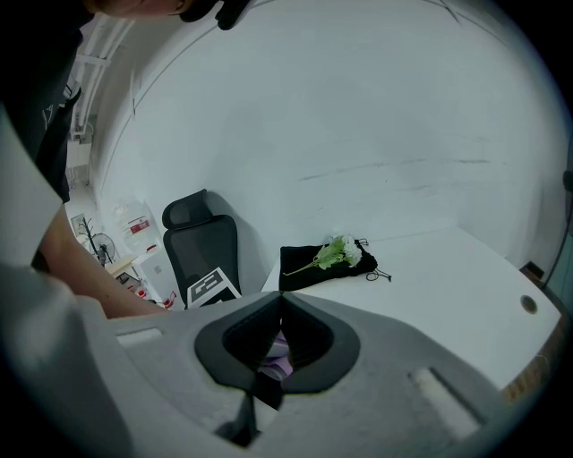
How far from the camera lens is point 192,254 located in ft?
2.22

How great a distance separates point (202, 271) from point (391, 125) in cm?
112.7

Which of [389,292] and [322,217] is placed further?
[322,217]

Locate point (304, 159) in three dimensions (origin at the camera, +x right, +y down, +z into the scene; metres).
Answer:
(0.075, -0.257, 0.487)

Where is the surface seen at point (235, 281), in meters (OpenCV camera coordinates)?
(-0.260, 0.285, 0.646)

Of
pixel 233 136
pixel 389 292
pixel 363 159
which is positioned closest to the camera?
pixel 389 292

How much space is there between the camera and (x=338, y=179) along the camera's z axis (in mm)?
482

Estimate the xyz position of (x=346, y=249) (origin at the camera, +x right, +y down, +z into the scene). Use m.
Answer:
(0.195, 0.073, 0.403)

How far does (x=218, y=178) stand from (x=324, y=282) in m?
0.64

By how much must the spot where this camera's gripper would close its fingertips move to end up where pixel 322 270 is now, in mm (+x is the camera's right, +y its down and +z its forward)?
(131, 95, 321)

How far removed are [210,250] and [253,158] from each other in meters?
0.50

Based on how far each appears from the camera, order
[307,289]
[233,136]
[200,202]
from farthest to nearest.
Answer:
[200,202] → [233,136] → [307,289]

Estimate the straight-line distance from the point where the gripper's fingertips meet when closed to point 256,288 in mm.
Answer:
800

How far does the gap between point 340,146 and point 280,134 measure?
234mm

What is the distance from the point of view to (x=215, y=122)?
1.650 feet

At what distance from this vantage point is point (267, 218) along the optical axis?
61.6cm

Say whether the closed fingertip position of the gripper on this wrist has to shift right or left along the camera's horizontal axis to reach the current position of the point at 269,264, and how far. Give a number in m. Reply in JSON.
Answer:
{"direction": "left", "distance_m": 0.081}

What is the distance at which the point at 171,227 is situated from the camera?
2.194 ft

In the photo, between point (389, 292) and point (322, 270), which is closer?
point (389, 292)

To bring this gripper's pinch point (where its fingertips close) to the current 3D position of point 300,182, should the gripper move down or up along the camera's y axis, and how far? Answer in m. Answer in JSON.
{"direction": "up", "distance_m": 0.226}

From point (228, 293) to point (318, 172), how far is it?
0.49 metres

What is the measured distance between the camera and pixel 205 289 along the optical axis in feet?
0.54

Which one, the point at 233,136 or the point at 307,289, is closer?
the point at 307,289

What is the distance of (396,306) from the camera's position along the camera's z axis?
9.48 inches

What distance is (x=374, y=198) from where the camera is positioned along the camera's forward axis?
46.9cm

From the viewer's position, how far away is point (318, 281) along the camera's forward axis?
39.8 centimetres

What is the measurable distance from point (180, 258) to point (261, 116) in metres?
0.89
